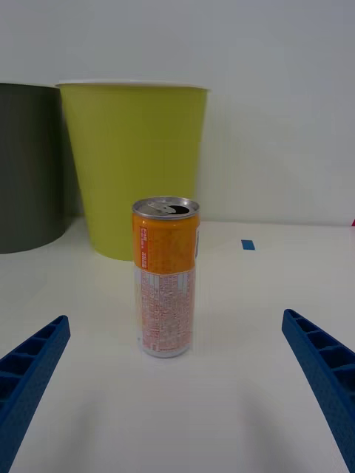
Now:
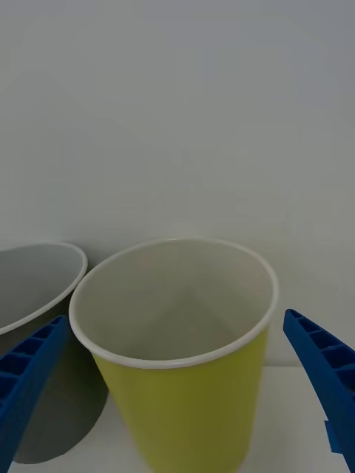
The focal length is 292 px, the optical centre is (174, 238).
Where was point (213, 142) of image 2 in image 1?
[172, 4]
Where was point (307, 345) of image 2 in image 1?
on the gripper
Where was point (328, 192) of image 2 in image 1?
[250, 56]
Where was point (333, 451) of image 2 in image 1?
[244, 249]
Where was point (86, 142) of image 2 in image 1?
out of view
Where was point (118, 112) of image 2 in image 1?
out of view
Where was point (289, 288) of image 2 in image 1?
[221, 144]
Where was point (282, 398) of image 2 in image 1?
[211, 233]
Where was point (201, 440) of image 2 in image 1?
[147, 194]
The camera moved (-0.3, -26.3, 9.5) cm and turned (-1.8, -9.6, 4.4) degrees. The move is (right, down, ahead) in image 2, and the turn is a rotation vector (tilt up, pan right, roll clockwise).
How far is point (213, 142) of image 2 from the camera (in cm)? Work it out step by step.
Match in image 1: (172, 4)
Lens distortion: too large to triangulate
Depth by eye ≈ 32.6 cm
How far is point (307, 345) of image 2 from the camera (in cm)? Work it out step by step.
Match in image 1: it moves with the camera, so can't triangulate
Depth by eye ≈ 11.9 cm
